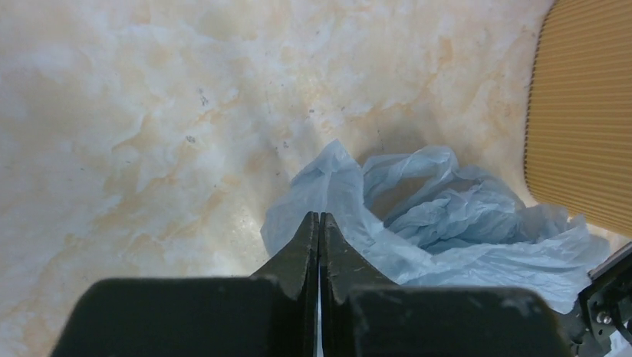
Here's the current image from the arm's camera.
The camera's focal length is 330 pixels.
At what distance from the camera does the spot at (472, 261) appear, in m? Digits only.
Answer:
0.19
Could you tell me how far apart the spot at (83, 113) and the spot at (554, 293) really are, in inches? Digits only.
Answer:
11
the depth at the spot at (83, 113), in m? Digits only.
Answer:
0.18
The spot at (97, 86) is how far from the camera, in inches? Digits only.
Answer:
7
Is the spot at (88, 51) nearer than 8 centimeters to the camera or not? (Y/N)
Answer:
N
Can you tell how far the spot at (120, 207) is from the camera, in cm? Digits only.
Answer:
19
